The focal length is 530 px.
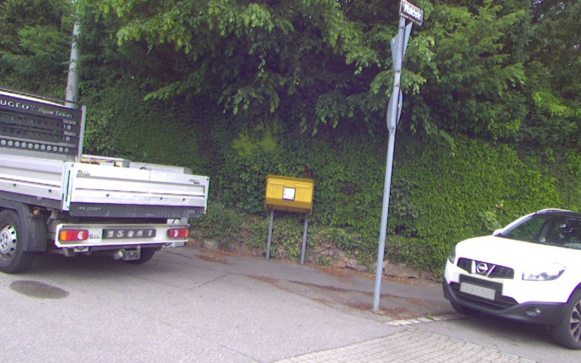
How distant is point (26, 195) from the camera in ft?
19.9

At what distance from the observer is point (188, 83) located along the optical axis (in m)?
9.15

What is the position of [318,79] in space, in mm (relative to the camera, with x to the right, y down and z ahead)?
(489, -1689, 9083)

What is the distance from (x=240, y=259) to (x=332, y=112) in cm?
295

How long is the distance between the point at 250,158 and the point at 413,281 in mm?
3684

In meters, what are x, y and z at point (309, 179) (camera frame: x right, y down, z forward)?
(0.34, -0.03, 9.26)

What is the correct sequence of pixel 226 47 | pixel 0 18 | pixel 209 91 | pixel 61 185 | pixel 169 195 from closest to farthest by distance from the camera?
pixel 61 185
pixel 169 195
pixel 226 47
pixel 209 91
pixel 0 18

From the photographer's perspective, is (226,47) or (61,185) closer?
(61,185)

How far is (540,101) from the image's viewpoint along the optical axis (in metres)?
9.18

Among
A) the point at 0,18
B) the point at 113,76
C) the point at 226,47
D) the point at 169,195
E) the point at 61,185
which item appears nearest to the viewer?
the point at 61,185

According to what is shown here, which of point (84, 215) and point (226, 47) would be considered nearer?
point (84, 215)

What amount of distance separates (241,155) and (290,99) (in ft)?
4.47

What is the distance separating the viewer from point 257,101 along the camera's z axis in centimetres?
987

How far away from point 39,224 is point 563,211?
9.03 m

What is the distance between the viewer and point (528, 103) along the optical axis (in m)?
9.35

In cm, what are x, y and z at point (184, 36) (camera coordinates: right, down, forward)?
(-152, -200, 763)

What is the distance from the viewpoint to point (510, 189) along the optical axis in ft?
31.7

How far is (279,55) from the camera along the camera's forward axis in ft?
30.1

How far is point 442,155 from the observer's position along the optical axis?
9.46 meters

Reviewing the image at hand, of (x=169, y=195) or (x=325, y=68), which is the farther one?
(x=325, y=68)

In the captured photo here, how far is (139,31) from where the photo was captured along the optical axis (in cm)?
762

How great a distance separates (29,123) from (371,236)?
5896mm

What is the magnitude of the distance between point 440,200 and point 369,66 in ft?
9.76
